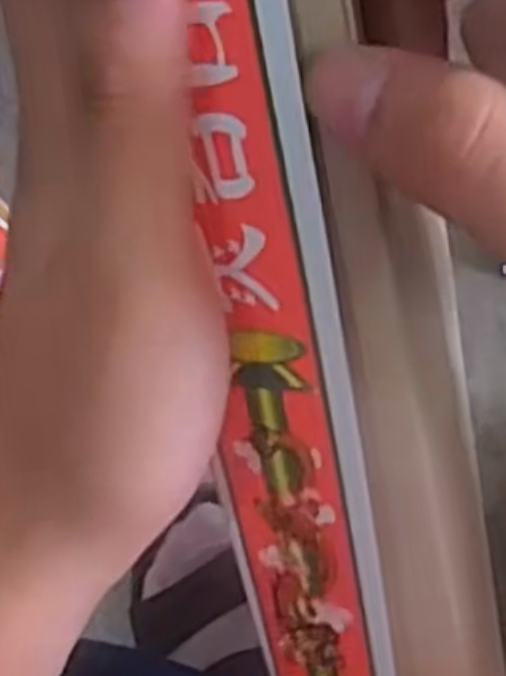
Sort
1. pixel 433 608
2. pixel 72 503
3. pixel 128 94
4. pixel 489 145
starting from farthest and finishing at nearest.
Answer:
pixel 433 608, pixel 72 503, pixel 128 94, pixel 489 145

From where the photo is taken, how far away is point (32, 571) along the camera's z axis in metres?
0.210

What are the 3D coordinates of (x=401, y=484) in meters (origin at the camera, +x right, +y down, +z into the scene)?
(0.031, 0.031, 0.221)

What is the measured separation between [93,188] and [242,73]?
33mm

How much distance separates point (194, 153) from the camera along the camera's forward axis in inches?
7.67

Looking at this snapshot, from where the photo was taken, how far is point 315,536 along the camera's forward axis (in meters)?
0.227

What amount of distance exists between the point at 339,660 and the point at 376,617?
0.021m

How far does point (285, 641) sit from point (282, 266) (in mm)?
98

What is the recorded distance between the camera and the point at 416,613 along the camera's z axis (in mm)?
235

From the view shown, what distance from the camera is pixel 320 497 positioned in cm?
22.1

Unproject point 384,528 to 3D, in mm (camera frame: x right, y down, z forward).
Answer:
(28, 41, 225)

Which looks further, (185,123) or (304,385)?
(304,385)

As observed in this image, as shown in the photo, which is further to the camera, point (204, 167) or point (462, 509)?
point (462, 509)

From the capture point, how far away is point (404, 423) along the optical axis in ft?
0.701

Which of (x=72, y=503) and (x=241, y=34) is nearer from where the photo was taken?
(x=241, y=34)

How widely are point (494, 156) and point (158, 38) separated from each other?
61mm

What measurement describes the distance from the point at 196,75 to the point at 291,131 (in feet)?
0.064

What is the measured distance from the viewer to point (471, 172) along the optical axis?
156 mm

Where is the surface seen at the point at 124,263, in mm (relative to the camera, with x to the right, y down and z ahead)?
(-22, -13, 187)

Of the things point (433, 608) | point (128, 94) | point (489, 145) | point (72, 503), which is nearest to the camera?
point (489, 145)

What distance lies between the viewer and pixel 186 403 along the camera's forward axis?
0.201 meters

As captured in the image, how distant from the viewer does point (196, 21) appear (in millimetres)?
183
